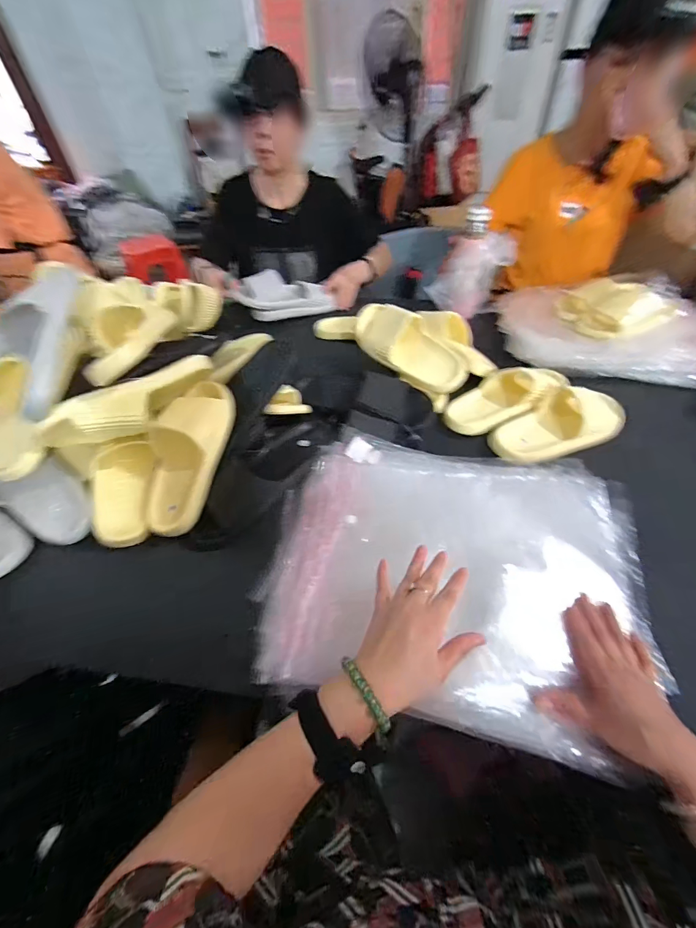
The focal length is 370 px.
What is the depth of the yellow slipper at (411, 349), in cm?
72.6
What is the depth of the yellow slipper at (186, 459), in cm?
55.7
